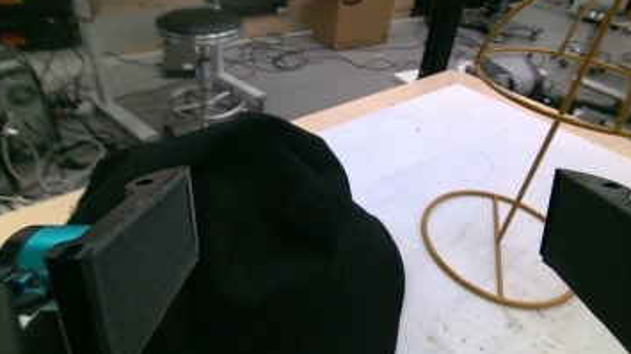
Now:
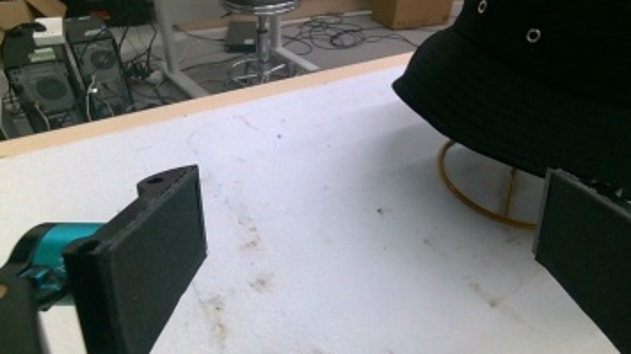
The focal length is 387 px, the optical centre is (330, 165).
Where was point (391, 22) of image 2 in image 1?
[333, 42]
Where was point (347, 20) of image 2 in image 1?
[288, 41]
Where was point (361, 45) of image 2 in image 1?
[305, 67]
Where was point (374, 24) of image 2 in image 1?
[315, 44]
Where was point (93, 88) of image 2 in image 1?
[10, 128]
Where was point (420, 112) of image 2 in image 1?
moved
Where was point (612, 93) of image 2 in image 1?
hidden
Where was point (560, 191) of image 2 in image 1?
on the gripper
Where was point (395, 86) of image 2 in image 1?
moved
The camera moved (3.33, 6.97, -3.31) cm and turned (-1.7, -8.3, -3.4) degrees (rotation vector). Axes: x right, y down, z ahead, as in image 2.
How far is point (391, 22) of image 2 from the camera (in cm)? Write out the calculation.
Same point in image 1: (333, 42)
Lens distortion: small
Corrected for the turn = (333, 42) rotated by (1.7, 8.3, 3.4) degrees = (398, 30)
Shift in y = 30 - 22 = 8 px, too small to triangulate
Estimated depth ≈ 265.6 cm
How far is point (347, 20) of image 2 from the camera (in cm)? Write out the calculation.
Same point in image 1: (288, 41)
Lens distortion: small
Corrected for the turn = (288, 41) rotated by (1.7, 8.3, 3.4) degrees = (352, 28)
Shift in y = 28 - 20 = 8 px, too small to triangulate
Estimated depth ≈ 276.6 cm
